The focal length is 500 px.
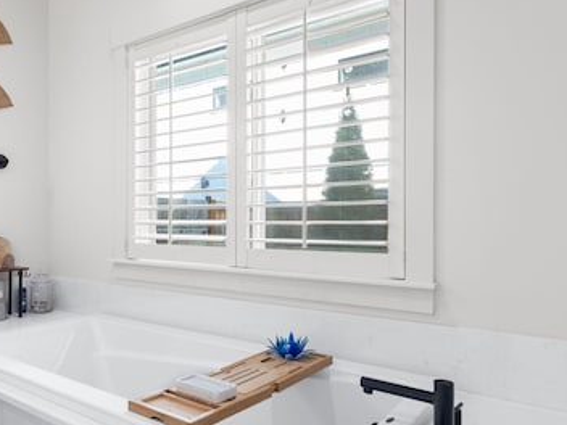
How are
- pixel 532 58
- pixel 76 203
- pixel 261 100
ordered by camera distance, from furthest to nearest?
pixel 76 203, pixel 261 100, pixel 532 58

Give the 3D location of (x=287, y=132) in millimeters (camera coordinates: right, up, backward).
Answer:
(5, 317, -2076)

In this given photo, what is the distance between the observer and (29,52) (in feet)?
9.74

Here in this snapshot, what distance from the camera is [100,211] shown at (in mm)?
2760

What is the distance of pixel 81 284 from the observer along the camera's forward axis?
280cm

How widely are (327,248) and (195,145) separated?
79 cm

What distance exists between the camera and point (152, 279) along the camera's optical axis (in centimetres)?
251

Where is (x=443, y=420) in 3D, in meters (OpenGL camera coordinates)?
(0.38, -0.51, -1.23)

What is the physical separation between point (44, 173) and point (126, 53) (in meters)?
0.96

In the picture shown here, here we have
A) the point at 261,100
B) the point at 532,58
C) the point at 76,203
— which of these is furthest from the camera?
the point at 76,203

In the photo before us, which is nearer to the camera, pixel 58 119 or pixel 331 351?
pixel 331 351

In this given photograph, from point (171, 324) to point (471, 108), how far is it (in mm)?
1596

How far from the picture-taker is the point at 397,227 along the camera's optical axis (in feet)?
6.11

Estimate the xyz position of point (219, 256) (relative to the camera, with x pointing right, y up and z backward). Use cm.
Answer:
(-30, -21, -229)

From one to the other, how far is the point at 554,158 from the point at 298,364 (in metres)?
1.03

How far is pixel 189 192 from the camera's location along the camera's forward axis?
7.79 ft

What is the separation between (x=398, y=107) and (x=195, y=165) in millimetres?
971

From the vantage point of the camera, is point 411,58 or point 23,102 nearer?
point 411,58

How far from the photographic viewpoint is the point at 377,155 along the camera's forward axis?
1906 mm

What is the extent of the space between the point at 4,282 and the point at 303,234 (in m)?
1.91

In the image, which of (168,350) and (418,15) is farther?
(168,350)

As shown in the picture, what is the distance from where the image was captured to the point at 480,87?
1755 millimetres

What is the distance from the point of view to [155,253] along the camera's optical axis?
2512mm
